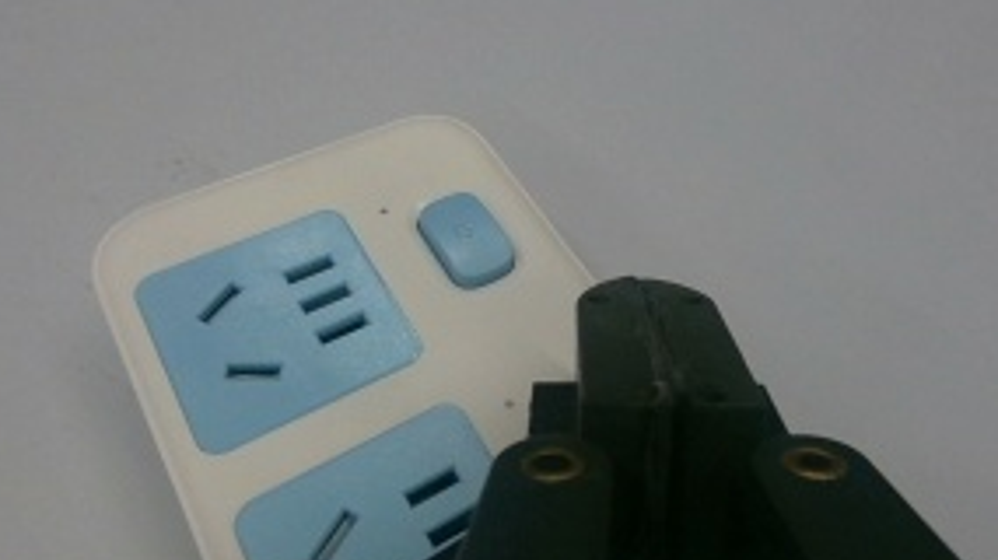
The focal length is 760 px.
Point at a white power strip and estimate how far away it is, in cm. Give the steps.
Location: (292, 390)
Opposite edges: (154, 438), (582, 273)
Span in the image = √((582 − 154)² + (438 − 273)²) = 459 px
Physical span ≈ 6.9 cm
Distance = focal length × physical span ÷ span in the image = 760 × 6.9 ÷ 459 = 11.4 cm
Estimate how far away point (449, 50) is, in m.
0.202
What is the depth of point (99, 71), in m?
0.182
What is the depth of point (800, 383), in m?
0.157
